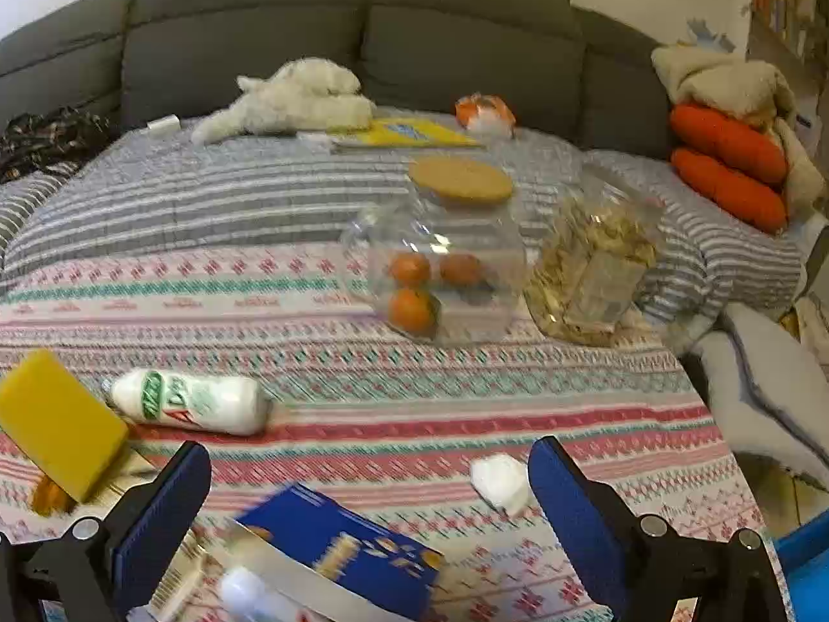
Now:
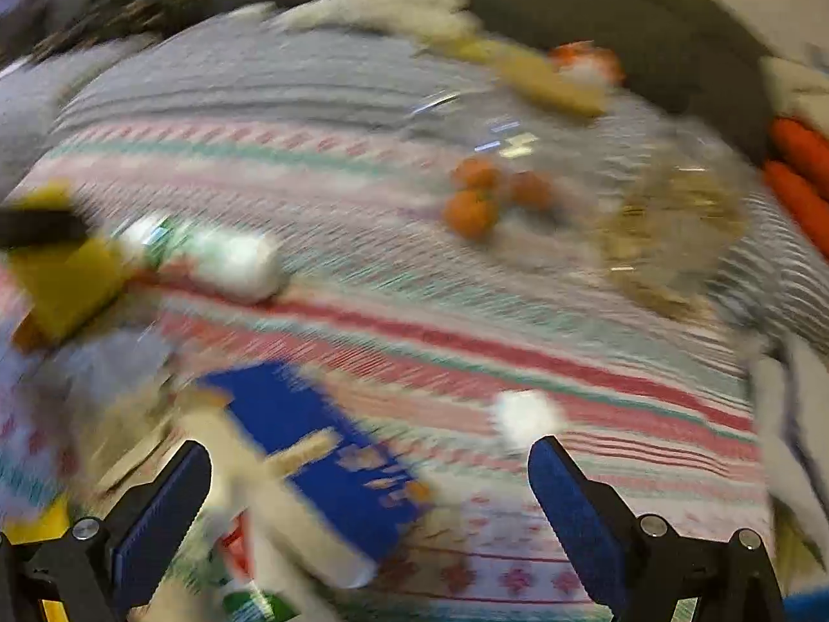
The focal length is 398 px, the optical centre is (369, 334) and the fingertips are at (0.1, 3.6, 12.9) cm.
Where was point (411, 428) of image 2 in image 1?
[411, 510]
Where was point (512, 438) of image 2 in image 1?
[492, 497]
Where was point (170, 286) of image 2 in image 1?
[170, 430]
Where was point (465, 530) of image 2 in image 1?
[475, 577]
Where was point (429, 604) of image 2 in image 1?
out of view
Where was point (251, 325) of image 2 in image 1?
[253, 456]
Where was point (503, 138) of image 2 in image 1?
[425, 224]
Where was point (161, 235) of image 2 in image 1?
[152, 387]
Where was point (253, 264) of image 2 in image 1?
[240, 398]
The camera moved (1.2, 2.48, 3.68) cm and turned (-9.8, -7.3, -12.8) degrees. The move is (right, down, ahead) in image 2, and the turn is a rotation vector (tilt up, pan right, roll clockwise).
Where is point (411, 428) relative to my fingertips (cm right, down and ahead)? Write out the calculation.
In image 1: (411, 510)
Lens distortion: too large to triangulate
Estimated depth ≈ 18.9 cm
Right of the camera = (x − centre x) × depth ÷ focal length = (411 − 369) × 18.9 ÷ 398 = 2.0 cm
Down from the camera = (y − centre y) × depth ÷ focal length = (428 − 334) × 18.9 ÷ 398 = 4.5 cm
Offset = (right, down, depth) − fingertips = (2.0, 4.5, 18.9) − (0.1, 3.6, 12.9) = (1.9, 0.9, 6.0) cm
Between the fingers? no
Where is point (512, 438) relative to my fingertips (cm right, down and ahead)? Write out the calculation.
In image 1: (492, 497)
Lens distortion: too large to triangulate
Estimated depth ≈ 18.0 cm
Right of the camera ≈ 6.9 cm
Down from the camera ≈ 5.1 cm
Offset = (right, down, depth) − fingertips = (6.9, 5.1, 18.0) − (0.1, 3.6, 12.9) = (6.8, 1.5, 5.1) cm
Between the fingers? no
